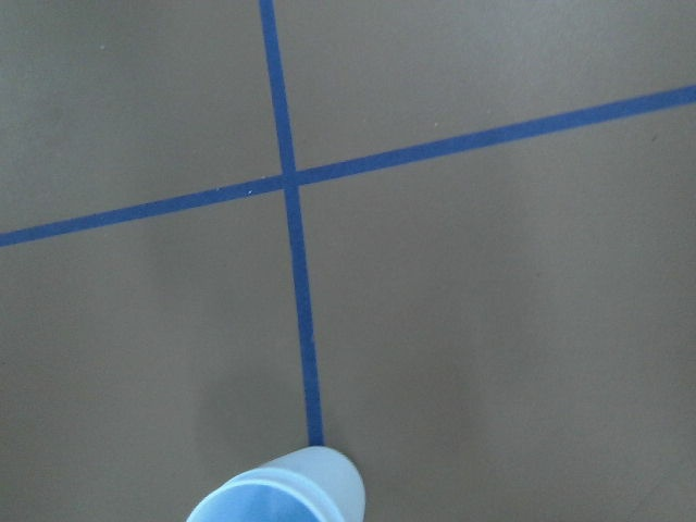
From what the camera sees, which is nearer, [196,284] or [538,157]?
[538,157]

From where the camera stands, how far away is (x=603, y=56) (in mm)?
296

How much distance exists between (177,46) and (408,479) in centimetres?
33.1

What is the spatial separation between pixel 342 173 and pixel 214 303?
0.398 ft

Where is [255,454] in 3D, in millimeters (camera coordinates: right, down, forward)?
(-59, 124, 320)

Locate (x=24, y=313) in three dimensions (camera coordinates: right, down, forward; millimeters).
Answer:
(-238, 40, 368)

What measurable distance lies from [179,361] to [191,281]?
0.055 m

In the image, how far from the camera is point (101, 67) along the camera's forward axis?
373 mm

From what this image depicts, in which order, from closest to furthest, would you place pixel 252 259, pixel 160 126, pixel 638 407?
pixel 638 407
pixel 252 259
pixel 160 126

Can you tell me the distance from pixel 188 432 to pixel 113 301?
0.106 m

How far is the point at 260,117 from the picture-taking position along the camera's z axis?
1.120 feet

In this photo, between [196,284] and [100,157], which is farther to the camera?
[100,157]

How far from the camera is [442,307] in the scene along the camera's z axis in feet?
0.994

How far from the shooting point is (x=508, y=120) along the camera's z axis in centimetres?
30.5

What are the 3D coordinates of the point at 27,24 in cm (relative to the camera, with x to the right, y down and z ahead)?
(-25.2, -18.5, 39.2)

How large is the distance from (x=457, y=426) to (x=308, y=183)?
17.7 centimetres

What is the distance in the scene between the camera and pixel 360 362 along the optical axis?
1.019 ft

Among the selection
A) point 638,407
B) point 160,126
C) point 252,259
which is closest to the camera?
point 638,407

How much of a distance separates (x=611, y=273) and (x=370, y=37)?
20.9 centimetres

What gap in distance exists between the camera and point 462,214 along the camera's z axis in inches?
12.02

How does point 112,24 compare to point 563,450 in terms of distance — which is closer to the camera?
point 563,450

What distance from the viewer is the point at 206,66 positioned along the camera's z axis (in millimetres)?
354

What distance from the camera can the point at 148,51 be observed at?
1.200 ft
